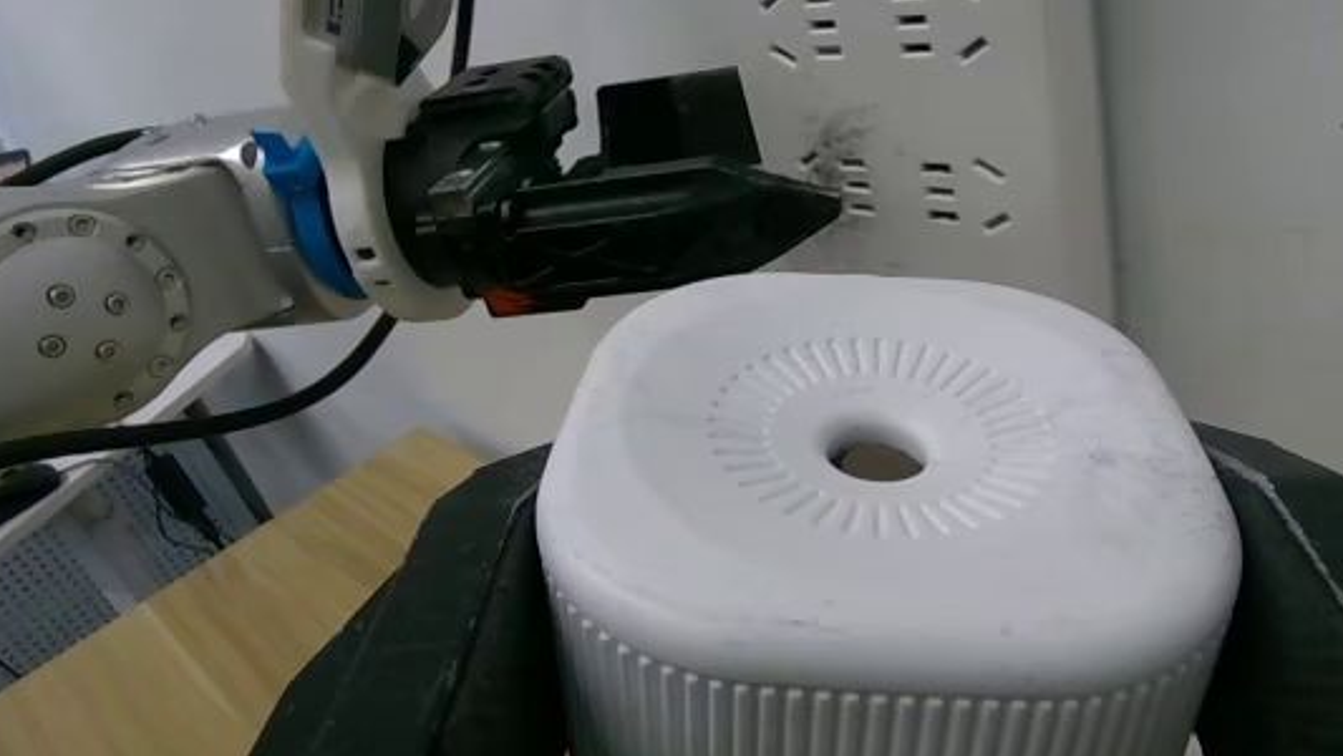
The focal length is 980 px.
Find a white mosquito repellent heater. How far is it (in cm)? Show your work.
Location: (888, 540)
Endpoints: (558, 618), (1225, 618)
Apparent span = 1225 - 558 = 667 px
True span ≈ 4.8 cm
Distance = focal length × true span / apparent span = 980 × 4.8 / 667 = 7.1 cm
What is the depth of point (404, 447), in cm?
77.8
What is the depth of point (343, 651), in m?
0.064
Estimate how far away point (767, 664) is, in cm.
6.4
